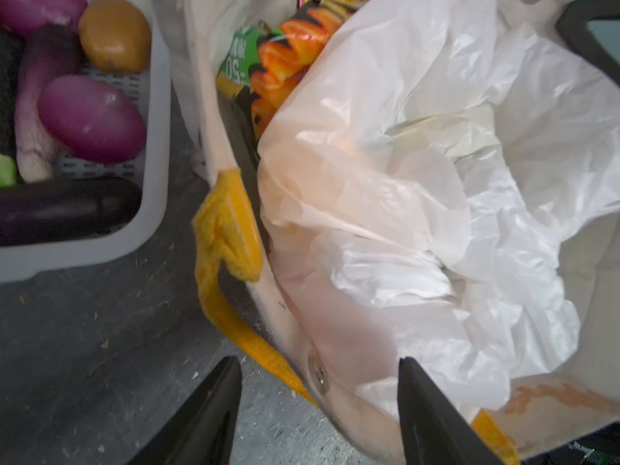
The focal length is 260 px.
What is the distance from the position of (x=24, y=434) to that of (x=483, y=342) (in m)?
0.303

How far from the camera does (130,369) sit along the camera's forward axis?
0.222 metres

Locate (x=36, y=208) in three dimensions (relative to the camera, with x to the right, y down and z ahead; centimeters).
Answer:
(-20.3, -1.7, 19.8)

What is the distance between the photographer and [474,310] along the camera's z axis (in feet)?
0.404

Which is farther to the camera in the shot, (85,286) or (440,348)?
(85,286)

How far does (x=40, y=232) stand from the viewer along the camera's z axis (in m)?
0.202

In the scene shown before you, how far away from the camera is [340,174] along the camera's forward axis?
0.112 metres

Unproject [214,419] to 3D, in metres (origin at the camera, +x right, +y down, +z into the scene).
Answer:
(-0.028, 0.051, 0.078)

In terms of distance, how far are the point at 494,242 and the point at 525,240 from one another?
1.5 cm

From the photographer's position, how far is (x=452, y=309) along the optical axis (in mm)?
118

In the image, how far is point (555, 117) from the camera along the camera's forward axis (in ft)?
0.486

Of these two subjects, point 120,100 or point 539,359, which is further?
point 120,100

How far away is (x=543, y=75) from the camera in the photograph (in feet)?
0.497

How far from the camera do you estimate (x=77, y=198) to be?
8.24 inches

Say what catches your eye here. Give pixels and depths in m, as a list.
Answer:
- yellow-and-dark patterned snack packet (286, 60): 0.130 m
- crinkly white plastic bag (463, 161): 0.145 m

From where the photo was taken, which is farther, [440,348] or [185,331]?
[185,331]

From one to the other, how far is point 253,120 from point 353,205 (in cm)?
7.9

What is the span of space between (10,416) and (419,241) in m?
0.300
